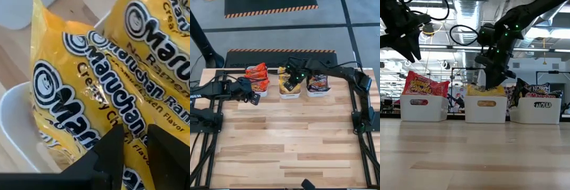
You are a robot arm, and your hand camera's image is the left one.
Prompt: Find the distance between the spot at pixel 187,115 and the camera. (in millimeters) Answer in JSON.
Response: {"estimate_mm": 105}

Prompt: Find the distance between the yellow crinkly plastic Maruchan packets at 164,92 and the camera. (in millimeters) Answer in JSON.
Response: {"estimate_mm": 108}

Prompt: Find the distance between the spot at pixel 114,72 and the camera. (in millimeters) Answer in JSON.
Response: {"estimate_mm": 102}

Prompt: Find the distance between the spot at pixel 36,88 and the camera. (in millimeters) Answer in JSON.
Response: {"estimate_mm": 109}

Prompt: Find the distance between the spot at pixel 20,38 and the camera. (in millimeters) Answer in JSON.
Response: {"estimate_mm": 239}

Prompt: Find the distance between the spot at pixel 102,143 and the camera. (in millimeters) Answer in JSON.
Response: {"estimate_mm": 78}

